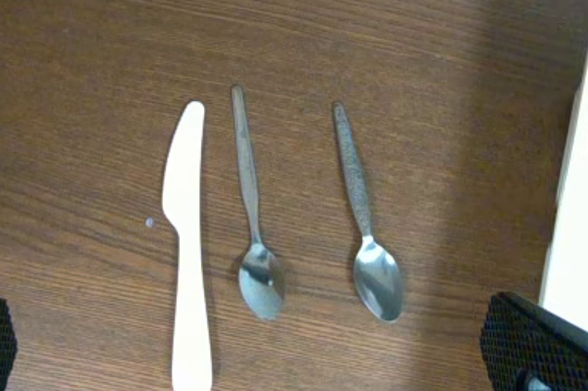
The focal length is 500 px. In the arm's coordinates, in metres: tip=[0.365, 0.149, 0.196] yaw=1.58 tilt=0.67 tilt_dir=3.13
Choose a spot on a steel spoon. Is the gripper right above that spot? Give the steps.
Steel spoon: pixel (378, 276)
Where the gripper would land: (242, 276)
Gap right in the image ≈ 0.081 m
Gap up in the image ≈ 0.001 m
Image right, in the arm's axes = (cos(yaw), sin(yaw)) = (cos(1.58), sin(1.58)) = (-0.009, 1.000)
Image up, in the arm's axes = (-sin(yaw), cos(yaw)) = (-1.000, -0.009)
Move = gap right × image right + gap up × image up = 0.081 × (-0.009, 1.000) + 0.001 × (-1.000, -0.009) = (-0.002, 0.081) m
Target = tip + move = (0.365, 0.149) + (-0.002, 0.081) = (0.363, 0.230) m
Distance to move = √((-0.002)² + 0.081²) = 0.081 m
Lined up (within 0.02 m)? 0.081 ≥ 0.02, so no
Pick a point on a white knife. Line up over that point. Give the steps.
White knife: pixel (180, 189)
Where the gripper would land: (242, 276)
Gap right in the image ≈ -0.039 m
Gap up in the image ≈ 0.051 m
Image right, in the arm's axes = (cos(yaw), sin(yaw)) = (cos(1.58), sin(1.58)) = (-0.009, 1.000)
Image up, in the arm's axes = (-sin(yaw), cos(yaw)) = (-1.000, -0.009)
Move = gap right × image right + gap up × image up = -0.039 × (-0.009, 1.000) + 0.051 × (-1.000, -0.009) = (-0.051, -0.039) m
Target = tip + move = (0.365, 0.149) + (-0.051, -0.039) = (0.314, 0.110) m
Distance to move = √((-0.051)² + (-0.039)²) = 0.064 m
Lined up before moving (within 0.02 m)? 0.064 ≥ 0.02, so no
